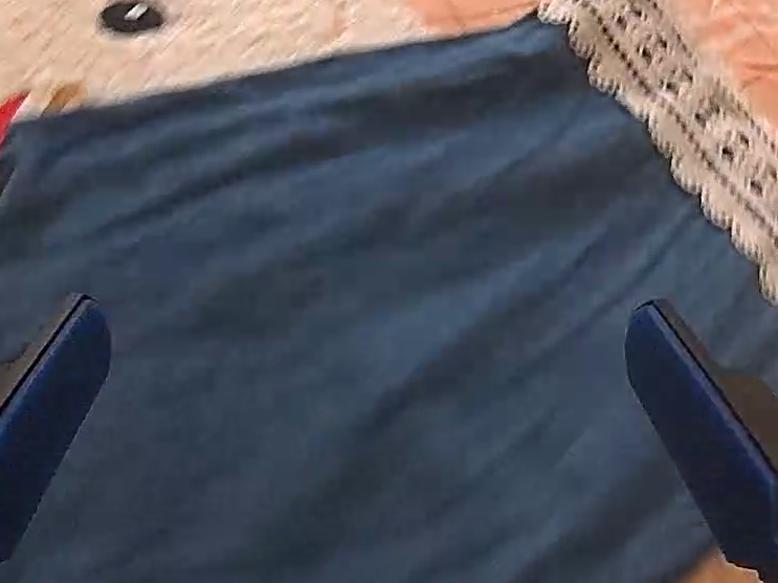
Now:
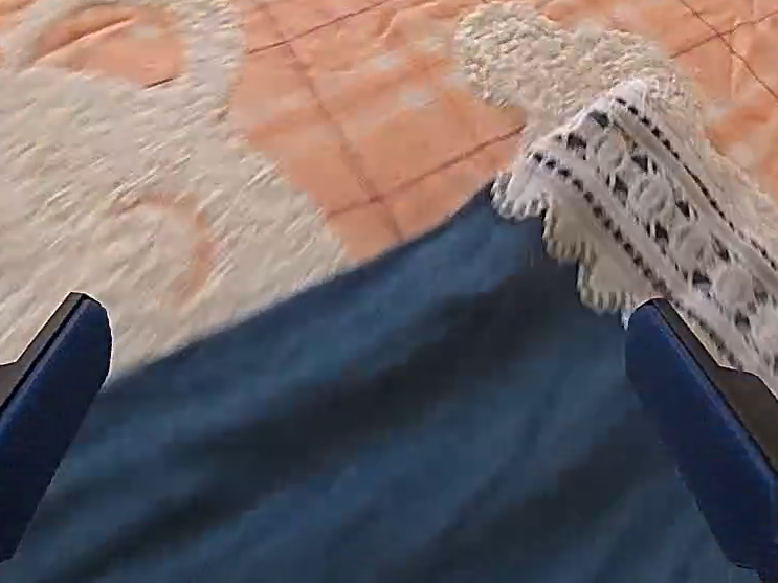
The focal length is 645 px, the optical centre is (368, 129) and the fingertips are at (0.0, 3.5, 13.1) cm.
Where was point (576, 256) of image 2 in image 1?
[588, 53]
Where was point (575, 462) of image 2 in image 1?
[581, 163]
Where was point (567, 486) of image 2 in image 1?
[574, 176]
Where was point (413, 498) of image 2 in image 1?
[470, 154]
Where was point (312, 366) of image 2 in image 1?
[414, 74]
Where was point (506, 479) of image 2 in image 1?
[534, 161]
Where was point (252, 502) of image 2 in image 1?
[361, 146]
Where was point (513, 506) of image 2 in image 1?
[538, 177]
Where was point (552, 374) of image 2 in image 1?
[570, 109]
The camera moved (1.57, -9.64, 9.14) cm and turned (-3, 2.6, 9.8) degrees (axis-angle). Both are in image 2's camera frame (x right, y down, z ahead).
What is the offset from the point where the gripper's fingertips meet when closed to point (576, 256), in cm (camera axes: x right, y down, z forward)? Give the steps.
Same point in image 1: (588, 53)
Lens distortion: small
Without the rotation = (588, 53) rotated by (3, -2.6, -9.8) degrees = (539, -14)
Parallax in y = -14 - 256 = -270 px
Pixels from centre = -14 - 129 = -143 px
Depth = (focal length * move down - pixels from centre * move ahead) / parallax = (645 * (-9.64) - (-143) * 9.14) / (-270) = (-6217.8 - (-1307.02)) / (-270) = -4910.78 / (-270) = 18.2 cm
Right of the camera: about 6.2 cm
Down from the camera: about 3.8 cm
Offset = (right, down, depth) - fingertips = (6.2, 3.8, 18.2) - (0.0, 3.5, 13.1) = (6.2, 0.3, 5.1) cm
If I closed now, would that point be between the fingertips? no
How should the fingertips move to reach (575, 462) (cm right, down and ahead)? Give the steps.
Same point in image 1: (581, 163)
Lens distortion: too large to triangulate
Depth by eye: about 14.2 cm
Right of the camera: about 5.3 cm
Down from the camera: about 8.5 cm
Offset = (right, down, depth) - fingertips = (5.3, 8.5, 14.2) - (0.0, 3.5, 13.1) = (5.3, 5.0, 1.1) cm
If I closed now, would that point be between the fingertips? no
